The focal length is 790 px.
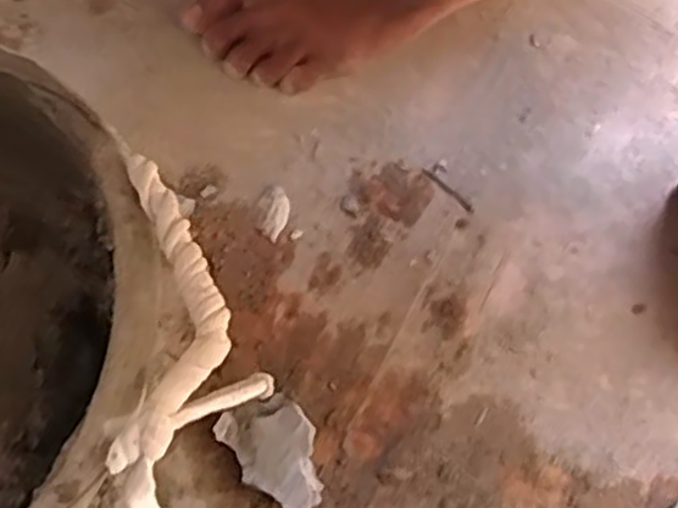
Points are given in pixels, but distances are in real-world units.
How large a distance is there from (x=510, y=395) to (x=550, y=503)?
0.187 feet

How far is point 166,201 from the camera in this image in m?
0.298

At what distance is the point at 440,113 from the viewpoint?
49.7 centimetres

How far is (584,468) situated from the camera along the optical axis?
429 millimetres

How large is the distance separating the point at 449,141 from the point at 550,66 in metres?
0.089

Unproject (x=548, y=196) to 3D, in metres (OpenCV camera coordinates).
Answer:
(0.128, -0.036, 0.478)

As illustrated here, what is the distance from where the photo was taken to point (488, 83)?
50.4 cm

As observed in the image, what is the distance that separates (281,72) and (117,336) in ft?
0.843

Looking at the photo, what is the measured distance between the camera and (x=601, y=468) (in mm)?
429

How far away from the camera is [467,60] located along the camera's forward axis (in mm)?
509

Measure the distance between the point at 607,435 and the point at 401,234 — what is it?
0.157 meters

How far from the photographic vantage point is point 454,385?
44.6 centimetres

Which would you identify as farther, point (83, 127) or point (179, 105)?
point (179, 105)

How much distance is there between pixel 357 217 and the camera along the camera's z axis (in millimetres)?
476

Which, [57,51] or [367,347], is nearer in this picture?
[367,347]

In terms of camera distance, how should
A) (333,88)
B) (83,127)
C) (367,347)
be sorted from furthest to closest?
(333,88) > (367,347) > (83,127)

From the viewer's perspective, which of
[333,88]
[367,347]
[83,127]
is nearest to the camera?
[83,127]

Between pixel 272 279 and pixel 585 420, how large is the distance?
0.190 m

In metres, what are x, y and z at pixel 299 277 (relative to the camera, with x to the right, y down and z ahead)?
(-0.023, 0.012, 0.468)

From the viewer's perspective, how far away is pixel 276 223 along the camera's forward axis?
0.476 metres

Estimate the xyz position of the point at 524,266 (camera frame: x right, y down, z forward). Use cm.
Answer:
(10.9, 0.6, 46.5)

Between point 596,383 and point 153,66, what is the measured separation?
33.6 cm

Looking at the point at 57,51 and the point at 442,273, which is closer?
the point at 442,273
